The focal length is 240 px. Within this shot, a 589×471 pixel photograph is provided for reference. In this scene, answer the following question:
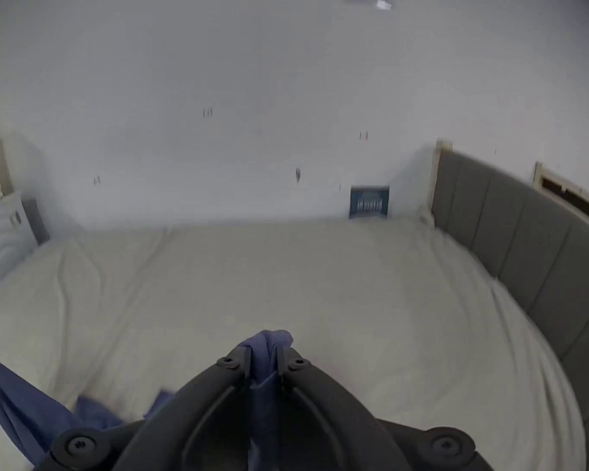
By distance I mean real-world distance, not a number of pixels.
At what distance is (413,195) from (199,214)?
97.2cm

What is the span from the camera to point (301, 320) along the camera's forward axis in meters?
0.517

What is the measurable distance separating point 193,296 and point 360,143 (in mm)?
832

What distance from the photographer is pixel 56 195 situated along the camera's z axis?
0.930 metres

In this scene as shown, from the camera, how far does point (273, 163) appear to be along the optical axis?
96.2 cm

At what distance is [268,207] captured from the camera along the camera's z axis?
3.420 ft

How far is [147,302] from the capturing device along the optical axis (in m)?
0.551

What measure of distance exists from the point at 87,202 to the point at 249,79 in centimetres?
102.4

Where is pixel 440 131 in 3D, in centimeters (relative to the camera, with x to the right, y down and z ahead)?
(65.3, -45.8, 90.9)

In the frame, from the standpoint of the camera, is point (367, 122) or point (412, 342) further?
point (367, 122)

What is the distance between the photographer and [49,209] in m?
0.964

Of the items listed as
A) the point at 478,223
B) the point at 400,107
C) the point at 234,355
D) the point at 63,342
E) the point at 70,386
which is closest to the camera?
the point at 234,355

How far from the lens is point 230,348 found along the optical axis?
0.446 m

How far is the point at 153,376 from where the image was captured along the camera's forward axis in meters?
0.368

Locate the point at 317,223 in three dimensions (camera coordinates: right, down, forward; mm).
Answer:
(93, -47, 962)

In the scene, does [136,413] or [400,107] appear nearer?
[136,413]

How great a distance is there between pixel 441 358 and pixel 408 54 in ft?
3.466

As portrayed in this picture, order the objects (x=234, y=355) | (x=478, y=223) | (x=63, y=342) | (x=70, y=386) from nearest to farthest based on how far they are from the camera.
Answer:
(x=234, y=355) → (x=70, y=386) → (x=63, y=342) → (x=478, y=223)

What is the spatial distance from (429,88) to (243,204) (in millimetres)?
962

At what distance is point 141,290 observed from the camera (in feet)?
1.939

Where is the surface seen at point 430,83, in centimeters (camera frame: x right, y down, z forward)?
(59.4, -63.7, 81.6)

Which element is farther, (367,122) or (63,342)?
(367,122)

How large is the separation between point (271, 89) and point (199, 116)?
30.4 cm
